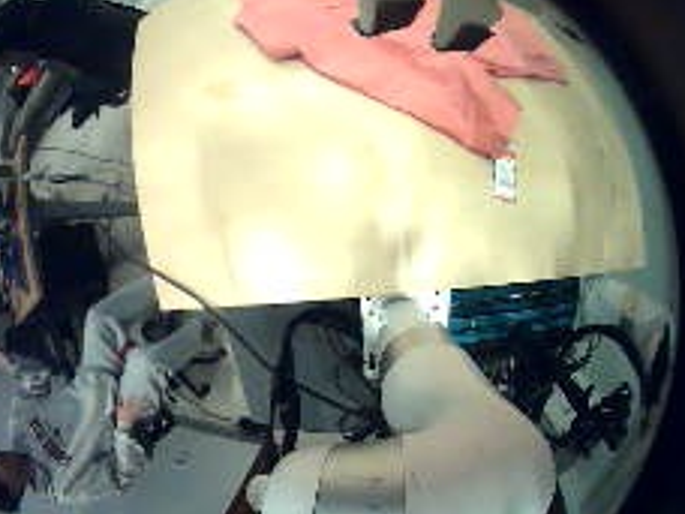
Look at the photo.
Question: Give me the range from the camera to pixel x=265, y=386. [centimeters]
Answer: Estimated at 52.2cm.

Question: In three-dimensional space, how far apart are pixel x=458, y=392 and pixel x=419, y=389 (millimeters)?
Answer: Best guess: 30mm.

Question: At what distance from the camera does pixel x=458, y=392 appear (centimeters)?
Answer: 13.9cm or so.

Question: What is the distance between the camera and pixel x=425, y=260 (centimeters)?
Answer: Maybe 30.4cm.

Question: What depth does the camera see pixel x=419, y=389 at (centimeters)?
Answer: That's 15.5cm.

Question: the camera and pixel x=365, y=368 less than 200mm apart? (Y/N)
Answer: N

